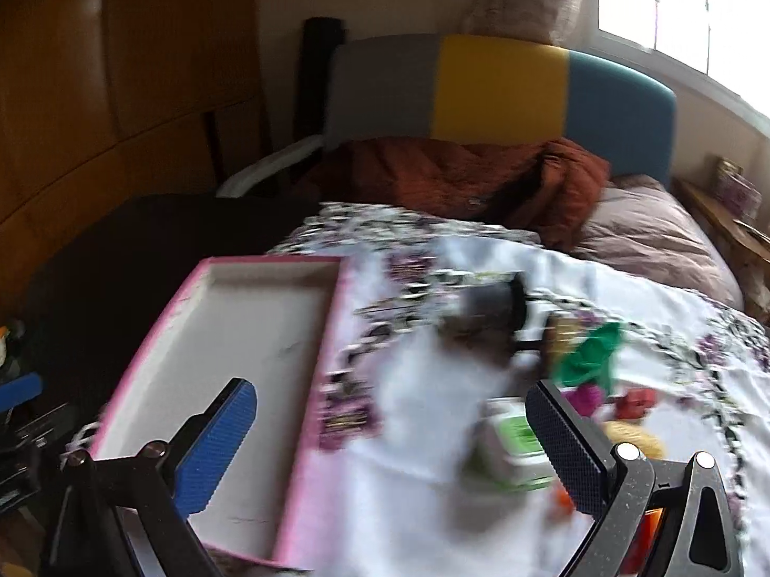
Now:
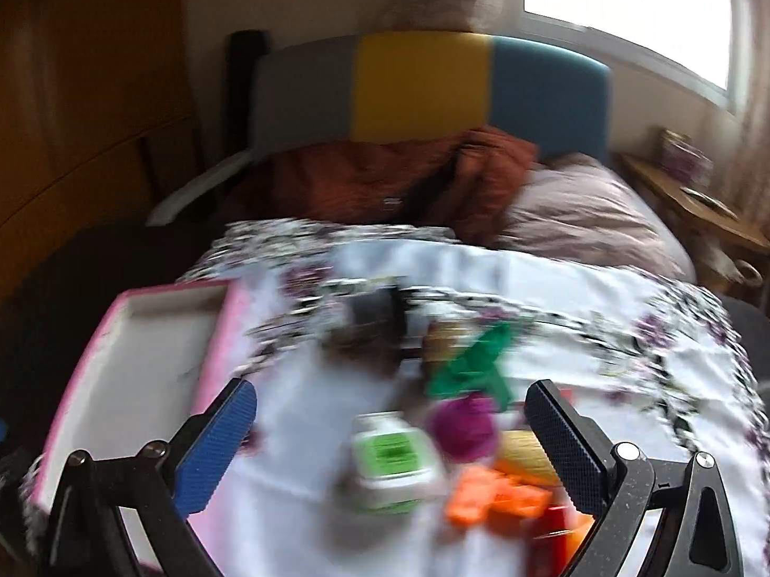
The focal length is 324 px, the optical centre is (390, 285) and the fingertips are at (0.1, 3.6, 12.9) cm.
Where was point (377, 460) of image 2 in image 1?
[519, 439]
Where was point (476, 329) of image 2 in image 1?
[579, 329]
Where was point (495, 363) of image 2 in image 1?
[607, 358]
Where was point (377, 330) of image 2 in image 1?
[489, 322]
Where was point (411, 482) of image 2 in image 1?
[544, 461]
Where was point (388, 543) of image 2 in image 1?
[505, 524]
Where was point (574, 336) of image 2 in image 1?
[651, 345]
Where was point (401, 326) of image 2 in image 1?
[519, 320]
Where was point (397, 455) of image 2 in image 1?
[531, 435]
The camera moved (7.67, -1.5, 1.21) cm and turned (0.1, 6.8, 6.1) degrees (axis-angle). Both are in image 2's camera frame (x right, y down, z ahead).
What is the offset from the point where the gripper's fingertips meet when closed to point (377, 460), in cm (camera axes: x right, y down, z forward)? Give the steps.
Match in image 1: (519, 439)
Lens distortion: too large to triangulate
Depth by eye ≈ 17.4 cm
Right of the camera ≈ -0.8 cm
Down from the camera ≈ 10.5 cm
From the fingertips = (right, down, depth) - fingertips = (-0.8, 10.5, 17.4) - (0.1, 3.6, 12.9) = (-0.9, 6.9, 4.5) cm
Is that point where the fingertips would close? no
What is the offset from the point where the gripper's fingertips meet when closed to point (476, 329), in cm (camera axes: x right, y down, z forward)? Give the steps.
Match in image 1: (579, 329)
Lens distortion: too large to triangulate
Depth by eye ≈ 31.6 cm
Right of the camera ≈ 8.6 cm
Down from the camera ≈ 4.4 cm
From the fingertips = (right, down, depth) - fingertips = (8.6, 4.4, 31.6) - (0.1, 3.6, 12.9) = (8.5, 0.8, 18.7) cm
Is that point where the fingertips would close? no
